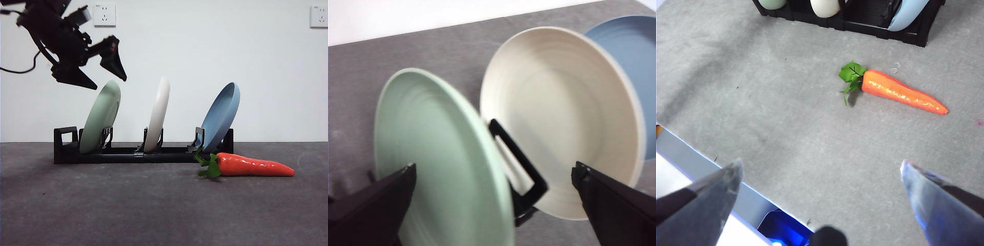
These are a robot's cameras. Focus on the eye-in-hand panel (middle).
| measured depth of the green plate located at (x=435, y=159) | 21.7cm |
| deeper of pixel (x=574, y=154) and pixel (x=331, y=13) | Pixel (x=331, y=13) |
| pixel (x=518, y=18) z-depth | 63.1cm |
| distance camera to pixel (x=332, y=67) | 42.1cm |
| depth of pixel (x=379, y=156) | 27.6cm |
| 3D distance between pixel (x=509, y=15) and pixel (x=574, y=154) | 50.2cm |
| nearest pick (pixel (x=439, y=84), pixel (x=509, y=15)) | Pixel (x=439, y=84) |
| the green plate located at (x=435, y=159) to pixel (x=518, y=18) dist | 53.3cm |
